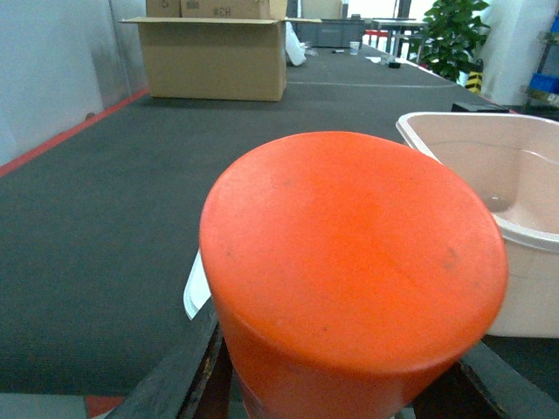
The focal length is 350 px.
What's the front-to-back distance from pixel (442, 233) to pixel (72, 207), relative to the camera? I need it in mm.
Approx. 519 mm.
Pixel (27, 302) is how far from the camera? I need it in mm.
Approx. 400 mm.
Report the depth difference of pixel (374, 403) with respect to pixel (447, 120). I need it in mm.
Approx. -458 mm.
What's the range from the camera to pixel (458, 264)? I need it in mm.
Approx. 61 mm.
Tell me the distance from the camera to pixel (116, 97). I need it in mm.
Approx. 1221 mm.
